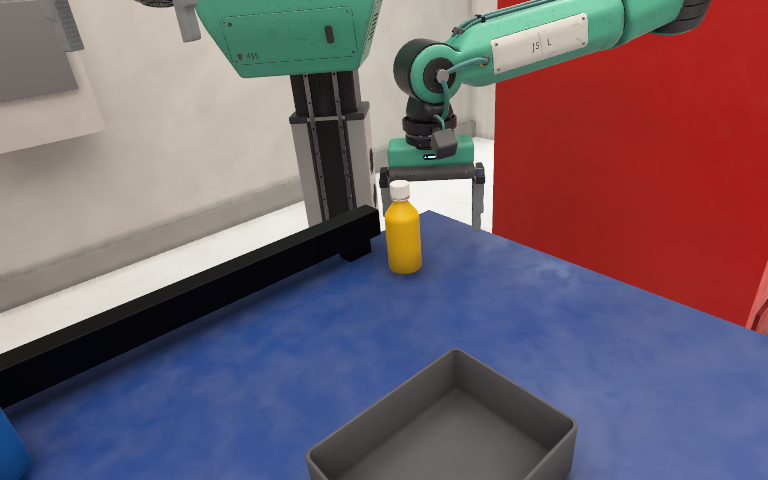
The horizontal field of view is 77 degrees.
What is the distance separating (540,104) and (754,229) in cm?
55.2

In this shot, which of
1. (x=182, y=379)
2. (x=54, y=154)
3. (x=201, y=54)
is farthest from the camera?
(x=201, y=54)

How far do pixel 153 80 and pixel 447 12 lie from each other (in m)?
2.21

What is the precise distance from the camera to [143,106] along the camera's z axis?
97.69 inches

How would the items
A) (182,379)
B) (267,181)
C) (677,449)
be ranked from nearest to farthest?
(677,449) < (182,379) < (267,181)

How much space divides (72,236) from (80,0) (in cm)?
112.4

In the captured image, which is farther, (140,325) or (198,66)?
(198,66)

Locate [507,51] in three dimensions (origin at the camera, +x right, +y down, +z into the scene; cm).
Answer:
(14.6, -22.3, 56.9)

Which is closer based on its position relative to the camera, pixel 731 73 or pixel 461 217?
pixel 731 73

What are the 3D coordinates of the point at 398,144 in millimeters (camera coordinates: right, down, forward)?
(19, -124, 627)

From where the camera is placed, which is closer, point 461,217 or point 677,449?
point 677,449

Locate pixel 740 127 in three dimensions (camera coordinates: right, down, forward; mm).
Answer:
(695, -219, 937)

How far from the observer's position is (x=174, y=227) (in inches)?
107.50

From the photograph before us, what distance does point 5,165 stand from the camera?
7.185 feet

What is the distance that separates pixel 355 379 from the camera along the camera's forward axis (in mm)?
467

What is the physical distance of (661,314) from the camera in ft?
1.69

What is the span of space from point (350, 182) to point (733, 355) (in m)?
0.89

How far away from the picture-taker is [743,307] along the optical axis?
1052 millimetres

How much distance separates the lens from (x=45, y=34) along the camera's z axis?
6.440 ft

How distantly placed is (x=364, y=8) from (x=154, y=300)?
0.59 m

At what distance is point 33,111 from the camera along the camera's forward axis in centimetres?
202.7

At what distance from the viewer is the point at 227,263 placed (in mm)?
570

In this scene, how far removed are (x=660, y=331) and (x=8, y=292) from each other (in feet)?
9.09
